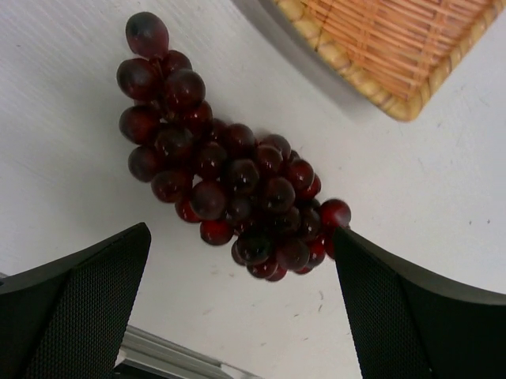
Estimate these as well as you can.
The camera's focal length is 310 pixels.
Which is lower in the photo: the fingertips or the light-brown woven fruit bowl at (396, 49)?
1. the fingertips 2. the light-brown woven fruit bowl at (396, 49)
1.
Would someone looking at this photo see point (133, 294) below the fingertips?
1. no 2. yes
2.
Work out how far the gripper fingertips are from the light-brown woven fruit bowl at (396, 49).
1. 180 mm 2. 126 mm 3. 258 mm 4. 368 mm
2.
